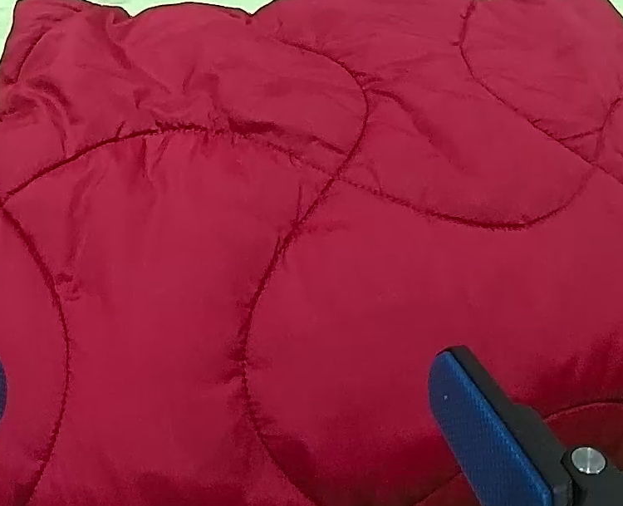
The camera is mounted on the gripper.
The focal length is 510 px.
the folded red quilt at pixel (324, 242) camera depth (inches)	8
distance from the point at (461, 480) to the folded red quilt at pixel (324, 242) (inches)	4
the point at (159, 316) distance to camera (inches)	7
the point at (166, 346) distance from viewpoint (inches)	7
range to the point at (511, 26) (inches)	11
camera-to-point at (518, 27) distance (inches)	11
